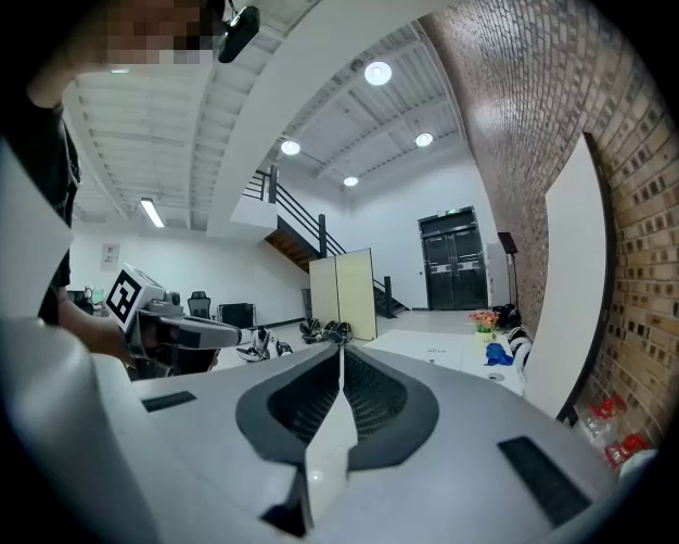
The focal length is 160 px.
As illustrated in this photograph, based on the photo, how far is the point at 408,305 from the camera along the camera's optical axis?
18.513ft

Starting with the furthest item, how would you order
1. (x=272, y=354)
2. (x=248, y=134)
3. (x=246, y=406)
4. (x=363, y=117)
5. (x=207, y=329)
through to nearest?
(x=363, y=117), (x=272, y=354), (x=248, y=134), (x=207, y=329), (x=246, y=406)

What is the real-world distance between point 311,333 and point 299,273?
8.444 ft

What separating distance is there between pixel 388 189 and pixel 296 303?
5.64 m

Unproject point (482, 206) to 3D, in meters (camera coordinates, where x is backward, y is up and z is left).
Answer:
(-3.912, 2.024, -4.481)

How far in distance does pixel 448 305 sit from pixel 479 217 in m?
3.02

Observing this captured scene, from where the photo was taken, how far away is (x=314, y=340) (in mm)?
3184

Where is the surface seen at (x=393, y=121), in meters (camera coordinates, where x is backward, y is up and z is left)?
(-3.752, 4.619, -1.628)

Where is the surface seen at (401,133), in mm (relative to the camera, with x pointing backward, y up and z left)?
(-4283, 4701, -2097)

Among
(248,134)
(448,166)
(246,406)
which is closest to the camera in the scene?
(246,406)

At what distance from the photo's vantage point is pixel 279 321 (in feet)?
15.26

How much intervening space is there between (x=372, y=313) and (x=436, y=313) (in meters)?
3.08

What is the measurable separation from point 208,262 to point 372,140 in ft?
19.72

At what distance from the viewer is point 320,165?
230.61 inches

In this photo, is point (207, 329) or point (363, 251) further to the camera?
point (363, 251)

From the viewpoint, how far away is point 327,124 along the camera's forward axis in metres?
3.93

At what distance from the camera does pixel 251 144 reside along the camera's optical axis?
1265 millimetres

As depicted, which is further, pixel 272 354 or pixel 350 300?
pixel 350 300

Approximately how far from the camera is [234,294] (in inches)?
152.79

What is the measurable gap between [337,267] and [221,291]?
118.87 inches

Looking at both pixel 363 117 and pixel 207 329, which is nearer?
pixel 207 329

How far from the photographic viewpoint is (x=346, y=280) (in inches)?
135.10

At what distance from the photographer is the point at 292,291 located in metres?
5.16
